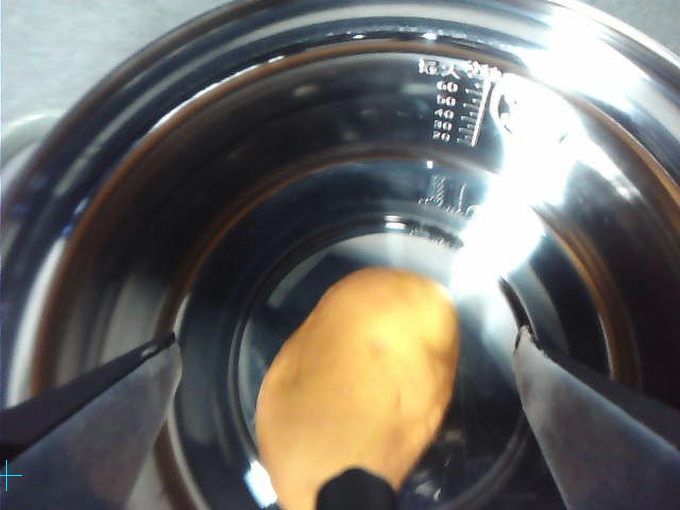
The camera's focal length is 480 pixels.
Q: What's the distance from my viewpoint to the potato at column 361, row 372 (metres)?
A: 0.145
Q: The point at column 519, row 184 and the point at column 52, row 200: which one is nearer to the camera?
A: point at column 52, row 200
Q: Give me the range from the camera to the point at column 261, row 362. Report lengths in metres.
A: 0.209
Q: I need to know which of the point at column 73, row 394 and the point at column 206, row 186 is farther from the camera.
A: point at column 206, row 186
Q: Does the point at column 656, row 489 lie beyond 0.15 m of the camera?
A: No
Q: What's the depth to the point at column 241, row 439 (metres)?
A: 0.199
